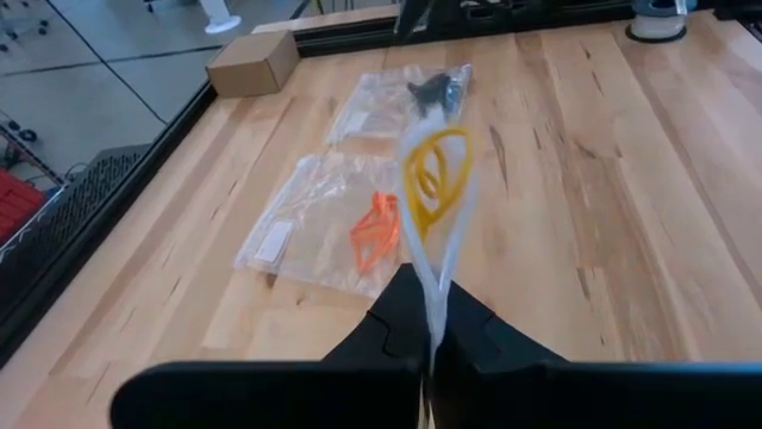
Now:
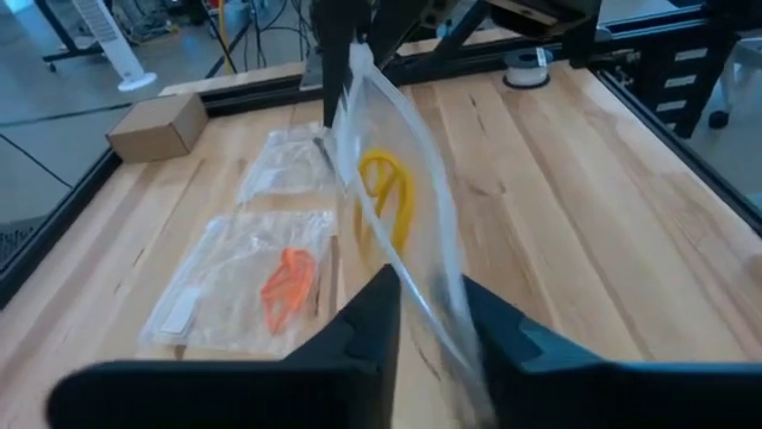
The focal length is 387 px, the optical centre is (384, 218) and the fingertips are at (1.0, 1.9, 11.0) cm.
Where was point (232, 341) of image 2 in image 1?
[322, 276]
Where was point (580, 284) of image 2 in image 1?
[708, 263]
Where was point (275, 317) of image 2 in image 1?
[364, 259]
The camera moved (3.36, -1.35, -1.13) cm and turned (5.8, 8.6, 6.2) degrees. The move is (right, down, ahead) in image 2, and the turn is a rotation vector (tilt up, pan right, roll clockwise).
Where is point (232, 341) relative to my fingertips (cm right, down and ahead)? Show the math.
In image 1: (322, 276)
Lens distortion: small
Without the rotation = (322, 276) rotated by (-5.8, -8.6, -6.2) degrees = (268, 330)
Parallax in x = 268 - 232 = 36 px
Pixels from centre = 268 - 384 = -116 px
Depth = (focal length * move right - pixels from centre * move ahead) / parallax = (387 * 3.36 - (-116) * (-1.13)) / 36 = (1300.32 - 131.08) / 36 = 1169.24 / 36 = 32.5 cm
Right of the camera = (x - centre x) * depth / focal length = (232 - 384) * 32.5 / 387 = -12.8 cm
Down from the camera = (y - centre y) * depth / focal length = (341 - 218) * 32.5 / 387 = 10.3 cm
Offset = (right, down, depth) - fingertips = (-12.8, 10.3, 32.5) - (1.0, 1.9, 11.0) = (-13.8, 8.4, 21.5) cm
Between the fingers? no
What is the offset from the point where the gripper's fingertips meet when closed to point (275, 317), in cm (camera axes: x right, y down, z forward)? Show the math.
In image 1: (364, 259)
Lens distortion: small
Without the rotation = (364, 259) rotated by (-5.8, -8.6, -6.2) degrees = (311, 306)
Parallax in x = 311 - 275 = 36 px
Pixels from centre = 311 - 384 = -73 px
Depth = (focal length * move right - pixels from centre * move ahead) / parallax = (387 * 3.36 - (-73) * (-1.13)) / 36 = (1300.32 - 82.49) / 36 = 1217.83 / 36 = 33.8 cm
Right of the camera = (x - centre x) * depth / focal length = (275 - 384) * 33.8 / 387 = -9.5 cm
Down from the camera = (y - centre y) * depth / focal length = (317 - 218) * 33.8 / 387 = 8.6 cm
Offset = (right, down, depth) - fingertips = (-9.5, 8.6, 33.8) - (1.0, 1.9, 11.0) = (-10.5, 6.7, 22.8) cm
Between the fingers? no
